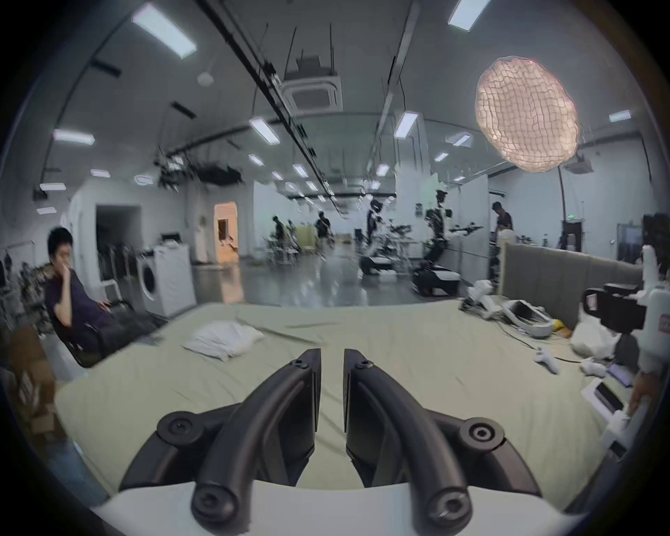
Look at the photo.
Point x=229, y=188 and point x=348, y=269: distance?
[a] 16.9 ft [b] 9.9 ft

[a]

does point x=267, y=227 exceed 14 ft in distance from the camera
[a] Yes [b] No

[a]

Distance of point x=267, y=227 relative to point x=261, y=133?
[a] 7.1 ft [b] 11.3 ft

[b]

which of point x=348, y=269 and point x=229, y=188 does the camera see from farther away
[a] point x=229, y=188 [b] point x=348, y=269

[a]

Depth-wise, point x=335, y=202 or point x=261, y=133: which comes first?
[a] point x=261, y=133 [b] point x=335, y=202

[a]

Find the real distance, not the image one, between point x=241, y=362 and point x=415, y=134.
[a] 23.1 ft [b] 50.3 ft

[a]

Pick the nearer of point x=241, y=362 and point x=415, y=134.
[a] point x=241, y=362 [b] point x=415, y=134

[a]

